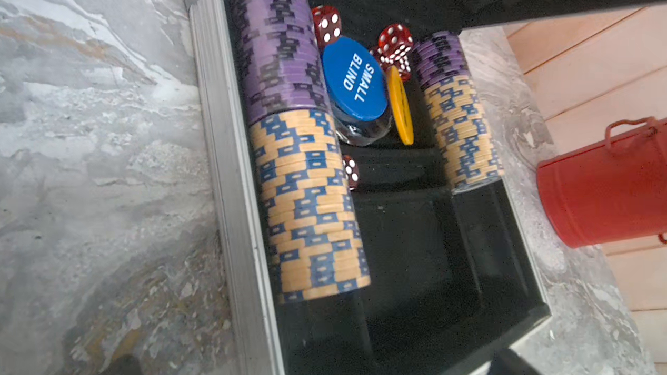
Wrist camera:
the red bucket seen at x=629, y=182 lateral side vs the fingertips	Right.
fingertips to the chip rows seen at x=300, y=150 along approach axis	5.8 cm.
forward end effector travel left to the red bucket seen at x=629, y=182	20.0 cm.
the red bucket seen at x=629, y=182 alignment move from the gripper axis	26.7 cm to the right / 5.8 cm down.
